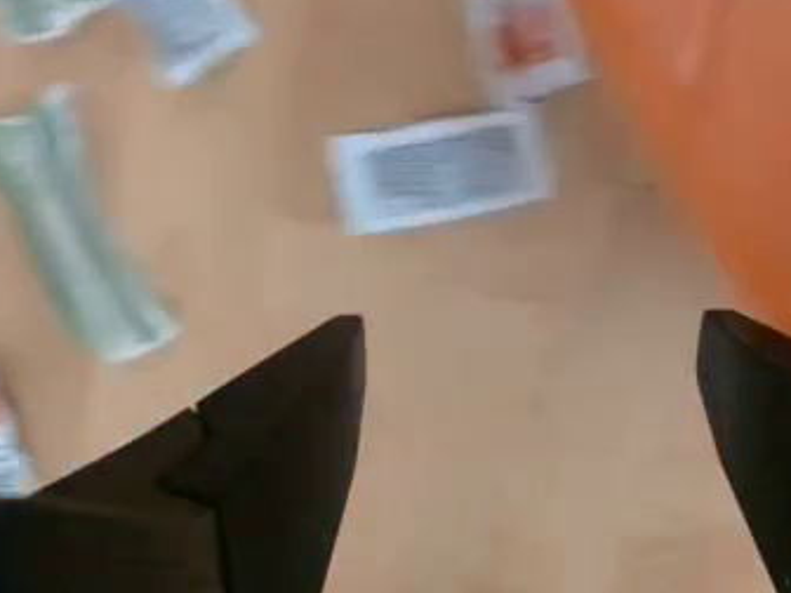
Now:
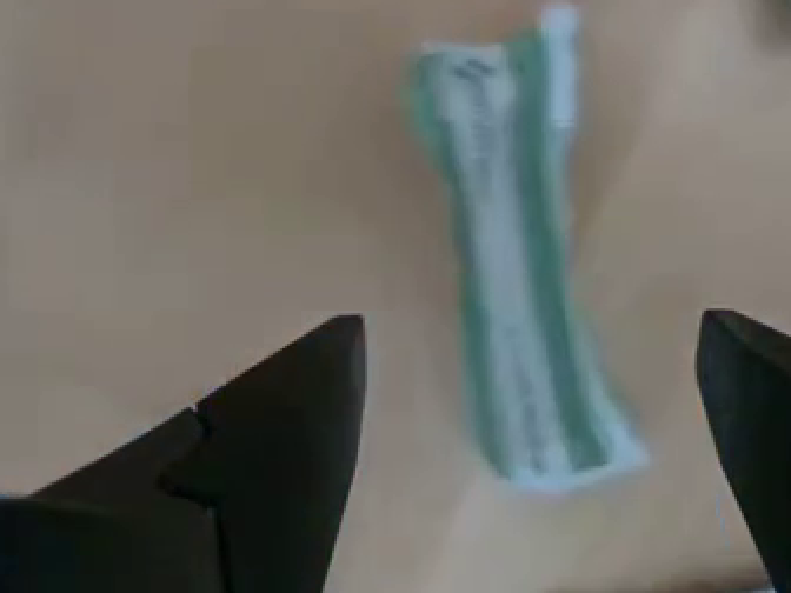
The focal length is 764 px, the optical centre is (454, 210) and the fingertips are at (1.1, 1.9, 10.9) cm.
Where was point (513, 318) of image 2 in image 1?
[77, 265]
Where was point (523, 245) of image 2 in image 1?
[70, 221]
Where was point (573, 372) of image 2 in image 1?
[124, 291]
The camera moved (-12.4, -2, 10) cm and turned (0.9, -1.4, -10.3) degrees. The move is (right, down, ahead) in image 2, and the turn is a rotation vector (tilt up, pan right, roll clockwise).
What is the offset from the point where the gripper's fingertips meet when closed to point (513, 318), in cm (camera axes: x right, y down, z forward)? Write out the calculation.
Match in image 1: (77, 265)
Lens distortion: small
Without the rotation = (77, 265) rotated by (-0.9, 1.4, 10.3) degrees = (95, 210)
Parallax in x = 95 - 513 = -418 px
Pixels from centre = 95 - 454 = -359 px
Depth = (focal length * move right - pixels from centre * move ahead) / parallax = (764 * (-12.4) - (-359) * 10) / (-418) = (-9473.6 - (-3590)) / (-418) = -5883.6 / (-418) = 14.1 cm
Right of the camera = (x - centre x) * depth / focal length = (513 - 454) * 14.1 / 764 = 1.1 cm
Down from the camera = (y - centre y) * depth / focal length = (318 - 210) * 14.1 / 764 = 2.0 cm
From the fingertips = (right, down, depth) - fingertips = (1.1, 2.0, 14.1) - (1.1, 1.9, 10.9) = (0.0, 0.1, 3.2) cm
Would closing now pinch that exact spot? no
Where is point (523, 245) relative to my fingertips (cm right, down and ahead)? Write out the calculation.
Match in image 1: (70, 221)
Lens distortion: small
Without the rotation = (70, 221) rotated by (-0.9, 1.4, 10.3) degrees = (96, 166)
Parallax in x = 96 - 523 = -427 px
Pixels from centre = 96 - 454 = -358 px
Depth = (focal length * move right - pixels from centre * move ahead) / parallax = (764 * (-12.4) - (-358) * 10) / (-427) = (-9473.6 - (-3580)) / (-427) = -5893.6 / (-427) = 13.8 cm
Right of the camera = (x - centre x) * depth / focal length = (523 - 454) * 13.8 / 764 = 1.2 cm
Down from the camera = (y - centre y) * depth / focal length = (245 - 210) * 13.8 / 764 = 0.6 cm
From the fingertips = (right, down, depth) - fingertips = (1.2, 0.6, 13.8) - (1.1, 1.9, 10.9) = (0.1, -1.3, 2.9) cm
Would closing now pinch that exact spot? no
